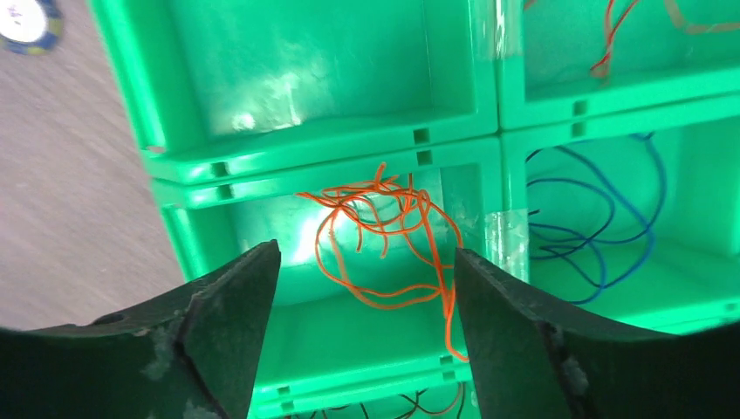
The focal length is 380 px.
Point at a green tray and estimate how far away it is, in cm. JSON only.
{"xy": [276, 85], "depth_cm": 22.6}
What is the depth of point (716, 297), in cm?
20.7
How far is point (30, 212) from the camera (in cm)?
23.9
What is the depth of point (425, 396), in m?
0.29
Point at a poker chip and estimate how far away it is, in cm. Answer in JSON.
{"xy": [29, 17], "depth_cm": 20.6}
